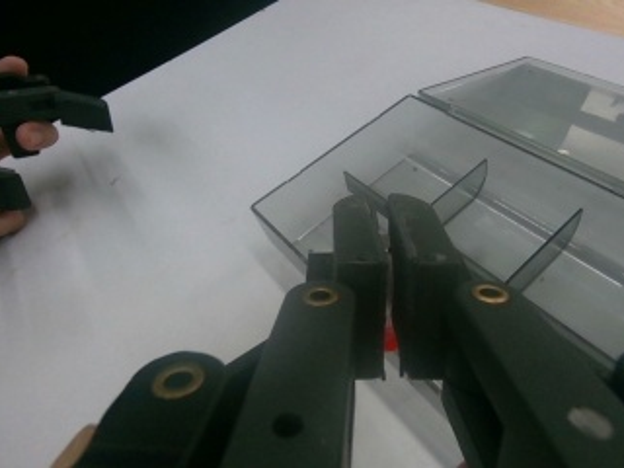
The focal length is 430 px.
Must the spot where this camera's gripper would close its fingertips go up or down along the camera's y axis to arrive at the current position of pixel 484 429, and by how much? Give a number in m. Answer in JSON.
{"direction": "down", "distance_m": 0.023}

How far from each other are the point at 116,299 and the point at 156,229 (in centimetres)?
5.7

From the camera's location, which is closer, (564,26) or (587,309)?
(587,309)

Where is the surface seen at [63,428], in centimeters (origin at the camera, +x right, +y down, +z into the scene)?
(-13.1, 10.3, 23.5)

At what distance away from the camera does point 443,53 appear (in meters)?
0.354

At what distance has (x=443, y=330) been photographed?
0.077 meters

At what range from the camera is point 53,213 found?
357 mm

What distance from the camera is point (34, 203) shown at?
1.228ft

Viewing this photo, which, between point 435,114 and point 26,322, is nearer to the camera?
point 435,114

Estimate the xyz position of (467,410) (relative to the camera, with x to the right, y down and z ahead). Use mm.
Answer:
(25, 29, 67)

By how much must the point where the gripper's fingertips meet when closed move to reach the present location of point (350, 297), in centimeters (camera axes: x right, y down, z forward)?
(-1.2, 0.5, -3.8)

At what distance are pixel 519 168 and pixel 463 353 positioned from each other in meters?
0.183

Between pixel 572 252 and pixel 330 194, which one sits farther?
pixel 330 194

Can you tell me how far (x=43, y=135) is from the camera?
0.321 metres

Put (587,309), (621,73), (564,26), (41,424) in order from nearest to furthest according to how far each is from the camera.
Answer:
(587,309) < (41,424) < (621,73) < (564,26)

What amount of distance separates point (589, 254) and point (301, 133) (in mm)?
219

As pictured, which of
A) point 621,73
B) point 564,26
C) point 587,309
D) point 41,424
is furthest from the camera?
point 564,26

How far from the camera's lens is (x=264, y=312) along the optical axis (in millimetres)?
243

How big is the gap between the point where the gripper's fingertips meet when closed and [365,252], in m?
0.029

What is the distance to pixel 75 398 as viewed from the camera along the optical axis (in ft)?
0.801

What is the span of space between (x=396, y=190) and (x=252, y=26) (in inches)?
12.44

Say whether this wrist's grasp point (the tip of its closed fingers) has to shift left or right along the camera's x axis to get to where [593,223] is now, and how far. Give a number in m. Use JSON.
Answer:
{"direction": "right", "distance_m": 0.122}

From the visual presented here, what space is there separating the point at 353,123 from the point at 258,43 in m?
0.191

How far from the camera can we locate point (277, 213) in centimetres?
24.4

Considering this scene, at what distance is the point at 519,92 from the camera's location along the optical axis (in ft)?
0.971

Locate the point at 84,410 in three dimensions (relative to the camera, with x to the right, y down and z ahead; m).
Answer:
(-0.121, 0.095, 0.238)
